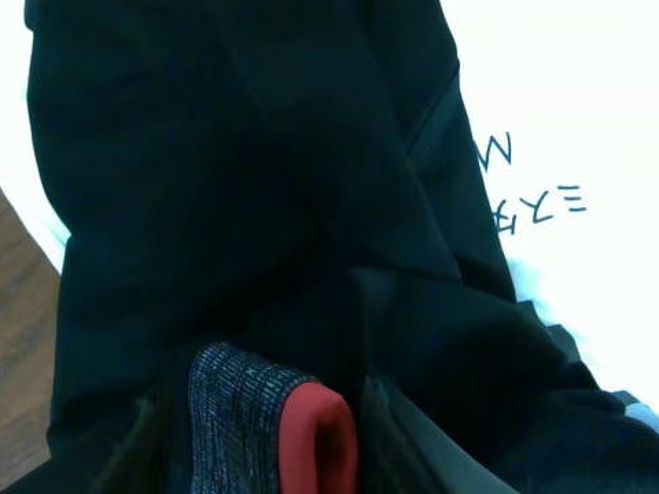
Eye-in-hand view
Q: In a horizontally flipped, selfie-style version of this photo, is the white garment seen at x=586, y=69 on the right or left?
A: Left
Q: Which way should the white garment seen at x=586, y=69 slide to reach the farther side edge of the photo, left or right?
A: Left
